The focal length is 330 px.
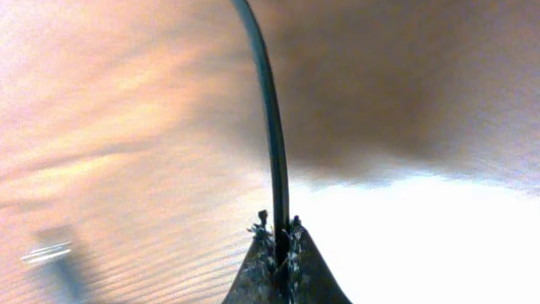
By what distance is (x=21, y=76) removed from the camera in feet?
0.537

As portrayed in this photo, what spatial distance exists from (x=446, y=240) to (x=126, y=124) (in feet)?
0.450

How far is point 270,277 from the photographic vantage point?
73mm

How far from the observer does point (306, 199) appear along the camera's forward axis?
0.127 metres

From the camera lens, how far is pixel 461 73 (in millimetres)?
100

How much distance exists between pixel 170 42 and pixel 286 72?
50 millimetres

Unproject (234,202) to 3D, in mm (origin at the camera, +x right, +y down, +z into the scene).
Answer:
(-15, 21, 138)

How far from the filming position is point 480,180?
0.345 feet

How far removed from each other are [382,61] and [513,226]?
68mm

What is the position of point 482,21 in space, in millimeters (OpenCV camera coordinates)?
(64, -39, 95)

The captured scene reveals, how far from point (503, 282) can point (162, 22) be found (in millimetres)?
156

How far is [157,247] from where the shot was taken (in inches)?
6.20

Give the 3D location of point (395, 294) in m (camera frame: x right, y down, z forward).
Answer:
(0.047, 0.053, 0.124)

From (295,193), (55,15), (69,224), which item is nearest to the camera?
(295,193)

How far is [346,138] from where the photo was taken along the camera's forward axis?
11.7 centimetres

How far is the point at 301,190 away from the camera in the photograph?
0.126 meters

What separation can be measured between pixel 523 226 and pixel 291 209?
3.04 inches

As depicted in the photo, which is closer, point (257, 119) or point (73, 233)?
point (257, 119)

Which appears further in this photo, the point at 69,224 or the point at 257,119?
the point at 69,224

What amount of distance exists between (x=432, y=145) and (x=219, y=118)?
7.8 centimetres

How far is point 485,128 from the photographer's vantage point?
10.1 centimetres

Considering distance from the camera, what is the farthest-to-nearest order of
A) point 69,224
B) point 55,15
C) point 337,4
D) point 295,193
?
point 69,224 → point 55,15 → point 295,193 → point 337,4

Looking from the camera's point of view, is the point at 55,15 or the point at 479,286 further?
the point at 55,15
